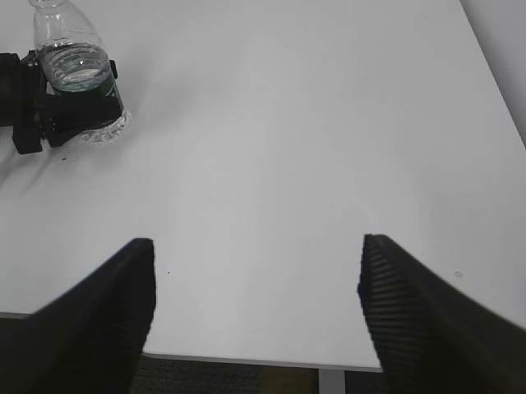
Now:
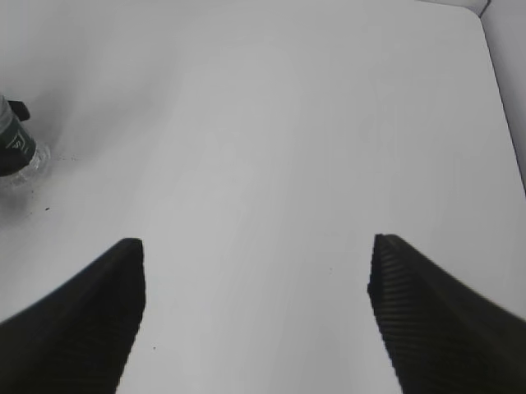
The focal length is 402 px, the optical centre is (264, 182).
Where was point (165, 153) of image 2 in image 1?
[174, 111]
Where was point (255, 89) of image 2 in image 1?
[254, 60]
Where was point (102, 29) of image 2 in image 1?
[113, 22]
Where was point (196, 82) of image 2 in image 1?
[200, 57]
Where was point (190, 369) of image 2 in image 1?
[205, 287]
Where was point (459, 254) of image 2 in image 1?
[460, 182]
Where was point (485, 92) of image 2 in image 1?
[467, 54]
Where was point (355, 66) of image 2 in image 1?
[345, 39]
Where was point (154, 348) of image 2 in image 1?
[169, 270]
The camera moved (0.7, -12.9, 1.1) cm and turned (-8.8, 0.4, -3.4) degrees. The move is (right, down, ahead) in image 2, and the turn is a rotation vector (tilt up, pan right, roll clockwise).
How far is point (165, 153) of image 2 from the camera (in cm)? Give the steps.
In image 1: (174, 111)
Lens distortion: small
Corrected for the turn = (174, 111) rotated by (8.8, -0.4, 3.4) degrees = (174, 39)
Disparity in y = 39 - 153 = -114 px
Pixels from centre = 39 - 182 = -143 px
Depth = (focal length * move down - pixels from centre * move ahead) / disparity = (402 * (-12.9) - (-143) * 1.1) / (-114) = (-5185.8 - (-157.3)) / (-114) = -5028.5 / (-114) = 44.1 cm
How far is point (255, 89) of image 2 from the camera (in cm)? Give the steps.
In image 1: (254, 60)
Lens distortion: small
Corrected for the turn = (254, 60) rotated by (8.8, -0.4, 3.4) degrees = (260, -12)
Disparity in y = -12 - 89 = -101 px
Pixels from centre = -12 - 182 = -194 px
Depth = (focal length * move down - pixels from centre * move ahead) / disparity = (402 * (-12.9) - (-194) * 1.1) / (-101) = (-5185.8 - (-213.4)) / (-101) = -4972.4 / (-101) = 49.2 cm
